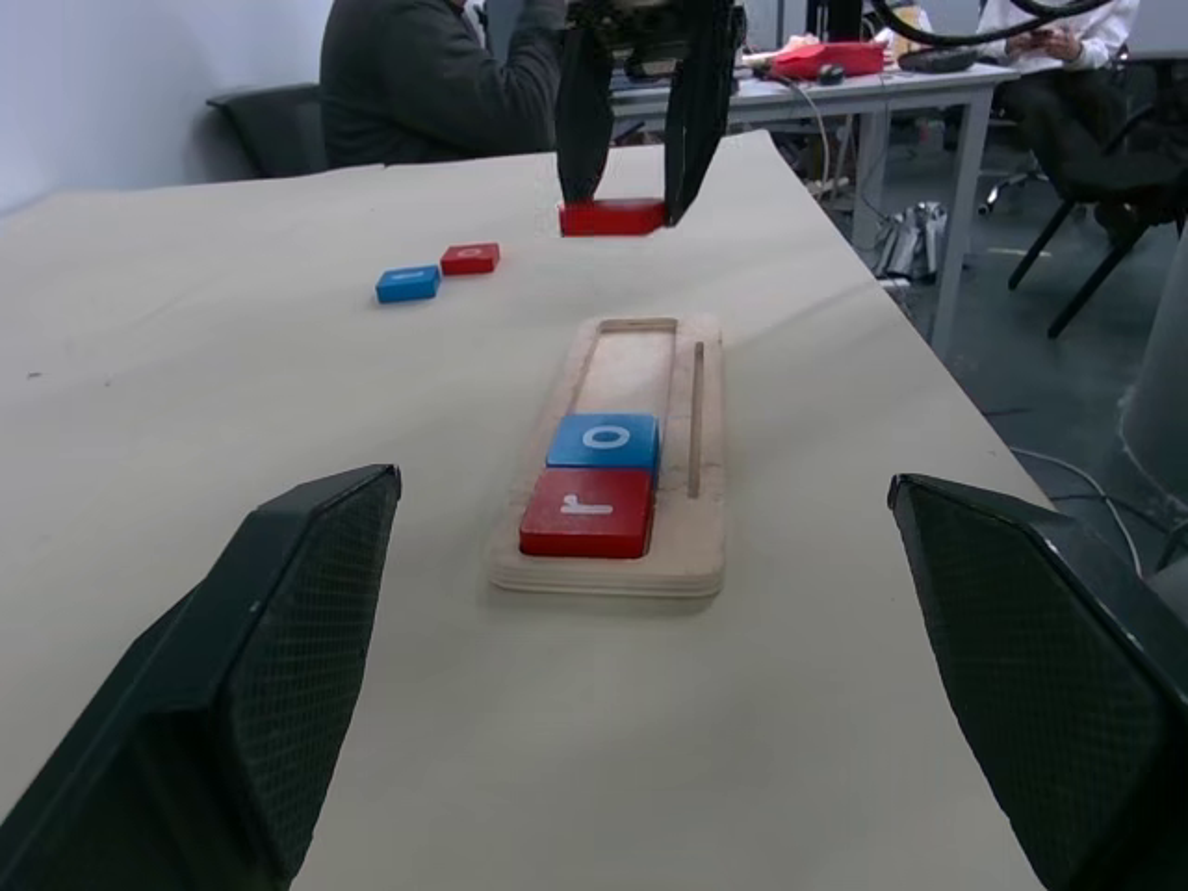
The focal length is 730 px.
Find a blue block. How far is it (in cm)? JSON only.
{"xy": [407, 283], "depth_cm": 37.4}
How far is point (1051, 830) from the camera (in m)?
0.068
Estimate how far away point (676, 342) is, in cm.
28.6
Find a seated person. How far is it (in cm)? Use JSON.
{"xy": [437, 78], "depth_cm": 88.8}
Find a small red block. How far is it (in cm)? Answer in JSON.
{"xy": [470, 257], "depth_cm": 40.3}
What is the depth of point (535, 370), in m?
0.292
